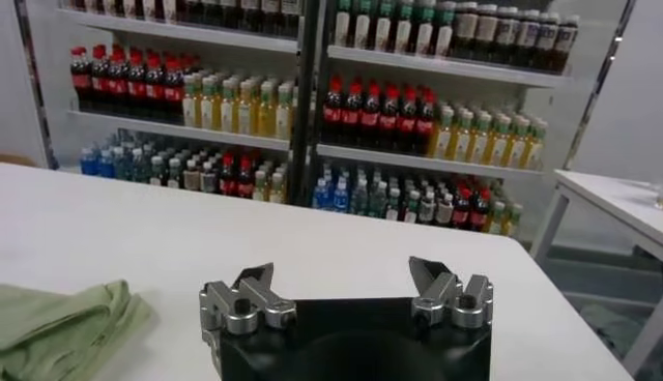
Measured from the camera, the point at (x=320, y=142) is 1.33m away.
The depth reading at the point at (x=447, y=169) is 1.33m.
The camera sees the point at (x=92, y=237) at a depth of 0.48m.
